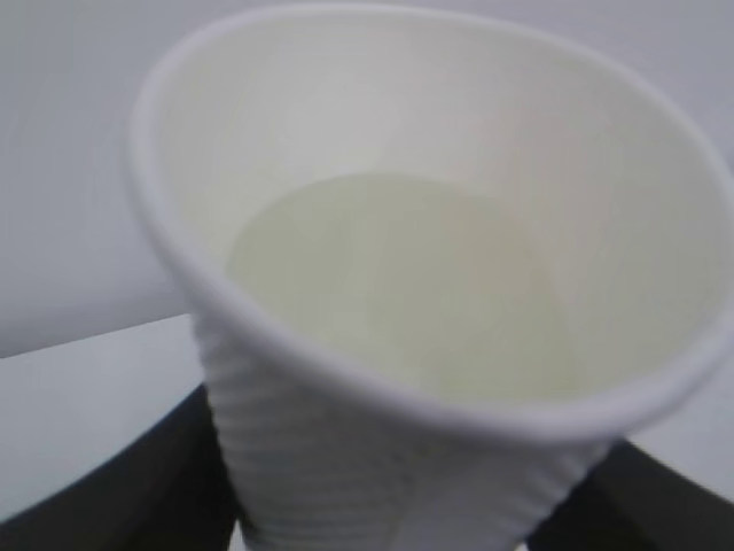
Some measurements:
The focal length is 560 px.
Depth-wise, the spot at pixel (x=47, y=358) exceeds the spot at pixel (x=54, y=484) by 2.1 inches.
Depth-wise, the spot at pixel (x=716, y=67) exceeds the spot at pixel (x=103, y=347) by 3.2 inches.
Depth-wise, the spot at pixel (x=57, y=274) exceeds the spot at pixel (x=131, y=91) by 1.7 inches.
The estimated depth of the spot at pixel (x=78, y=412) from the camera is 10.5 inches.
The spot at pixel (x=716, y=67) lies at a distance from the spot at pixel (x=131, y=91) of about 14.4 inches.
